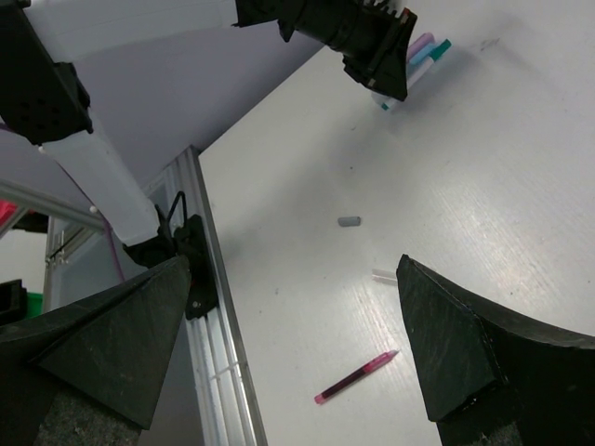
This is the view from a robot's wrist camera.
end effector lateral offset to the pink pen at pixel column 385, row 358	Right by 10 centimeters.
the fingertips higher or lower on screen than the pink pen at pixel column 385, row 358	Higher.
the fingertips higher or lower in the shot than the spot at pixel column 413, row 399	Higher.
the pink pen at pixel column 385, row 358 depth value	42 centimeters.
